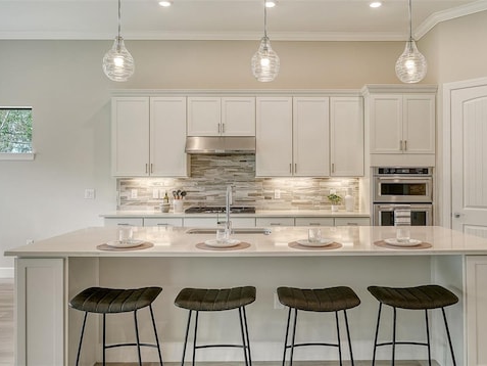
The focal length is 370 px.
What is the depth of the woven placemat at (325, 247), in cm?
220.8
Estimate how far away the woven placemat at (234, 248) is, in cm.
220.7
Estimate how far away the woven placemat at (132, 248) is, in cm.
216.3
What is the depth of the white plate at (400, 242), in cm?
225.2
